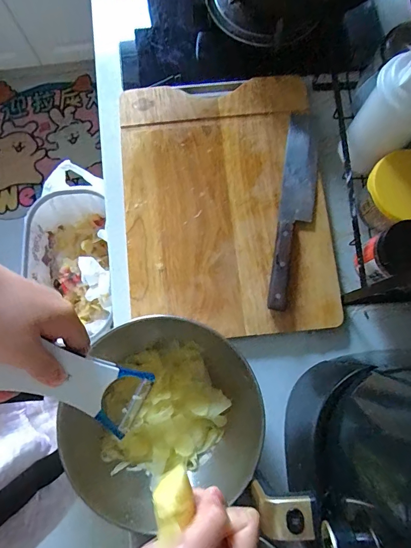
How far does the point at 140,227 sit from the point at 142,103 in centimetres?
19.7

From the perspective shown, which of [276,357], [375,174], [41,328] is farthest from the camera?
[276,357]

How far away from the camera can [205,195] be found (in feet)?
1.742

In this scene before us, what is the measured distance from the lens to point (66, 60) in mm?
1420

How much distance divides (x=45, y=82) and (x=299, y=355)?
154.9 cm

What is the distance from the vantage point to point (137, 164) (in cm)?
54.2

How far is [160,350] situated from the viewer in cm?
48.4

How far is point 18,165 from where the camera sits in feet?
4.684

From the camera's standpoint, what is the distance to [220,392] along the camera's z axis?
47.0 centimetres

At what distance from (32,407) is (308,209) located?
50.0cm

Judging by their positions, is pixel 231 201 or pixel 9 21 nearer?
pixel 231 201

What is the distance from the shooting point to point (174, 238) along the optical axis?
1.701ft

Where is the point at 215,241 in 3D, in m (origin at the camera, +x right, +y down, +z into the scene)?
(0.014, -0.046, 0.517)

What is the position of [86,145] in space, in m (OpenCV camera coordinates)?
(-0.457, -0.495, 1.435)

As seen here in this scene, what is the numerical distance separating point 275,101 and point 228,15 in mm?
185

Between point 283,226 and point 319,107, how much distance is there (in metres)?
0.217

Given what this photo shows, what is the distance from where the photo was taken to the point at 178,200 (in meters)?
0.529

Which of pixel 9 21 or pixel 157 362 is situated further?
pixel 9 21

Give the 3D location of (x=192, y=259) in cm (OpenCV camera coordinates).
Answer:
(-1.8, -2.0, 51.1)

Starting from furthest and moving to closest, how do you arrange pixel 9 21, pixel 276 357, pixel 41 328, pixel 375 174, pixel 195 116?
pixel 9 21 → pixel 195 116 → pixel 276 357 → pixel 375 174 → pixel 41 328

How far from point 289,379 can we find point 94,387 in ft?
0.904

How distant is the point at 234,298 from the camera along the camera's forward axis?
1.629 feet

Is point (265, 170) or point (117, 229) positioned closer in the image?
point (265, 170)
